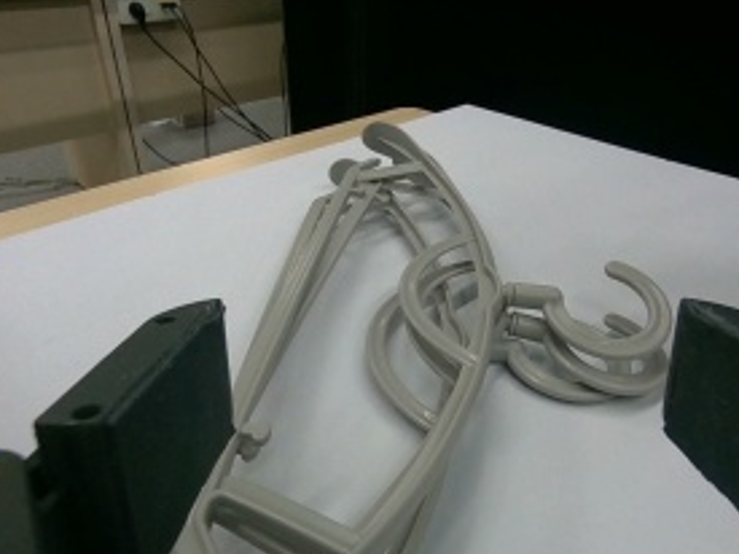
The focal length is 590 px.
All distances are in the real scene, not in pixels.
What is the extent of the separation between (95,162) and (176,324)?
2051 millimetres

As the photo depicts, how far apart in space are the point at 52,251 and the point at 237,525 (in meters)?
0.273

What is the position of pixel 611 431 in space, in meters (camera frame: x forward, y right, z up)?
(0.257, 0.110, -0.070)

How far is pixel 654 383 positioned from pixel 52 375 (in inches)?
11.43

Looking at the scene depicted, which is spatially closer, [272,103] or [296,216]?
[296,216]

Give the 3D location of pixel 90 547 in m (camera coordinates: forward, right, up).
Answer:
(0.069, -0.032, -0.032)

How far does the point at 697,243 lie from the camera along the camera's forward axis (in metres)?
0.409

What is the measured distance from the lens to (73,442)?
66mm

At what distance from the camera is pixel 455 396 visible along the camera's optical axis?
239 mm

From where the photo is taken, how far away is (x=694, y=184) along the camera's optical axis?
50.2 cm

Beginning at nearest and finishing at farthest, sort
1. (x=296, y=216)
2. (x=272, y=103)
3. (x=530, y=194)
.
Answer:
(x=296, y=216) → (x=530, y=194) → (x=272, y=103)

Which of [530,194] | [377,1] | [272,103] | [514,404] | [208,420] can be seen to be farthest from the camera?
[272,103]

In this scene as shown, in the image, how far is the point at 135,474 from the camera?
70 mm

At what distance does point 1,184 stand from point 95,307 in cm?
215.4

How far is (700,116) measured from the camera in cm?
86.7

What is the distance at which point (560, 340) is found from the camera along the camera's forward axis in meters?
0.286

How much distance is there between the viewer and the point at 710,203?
18.44 inches

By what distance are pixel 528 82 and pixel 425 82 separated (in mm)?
293

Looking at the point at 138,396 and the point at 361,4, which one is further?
the point at 361,4

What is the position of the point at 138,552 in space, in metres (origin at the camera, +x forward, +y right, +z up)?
(0.070, -0.028, -0.033)

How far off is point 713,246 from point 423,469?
31.2 cm

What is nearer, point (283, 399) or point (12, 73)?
point (283, 399)

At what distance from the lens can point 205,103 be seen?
70.62 inches
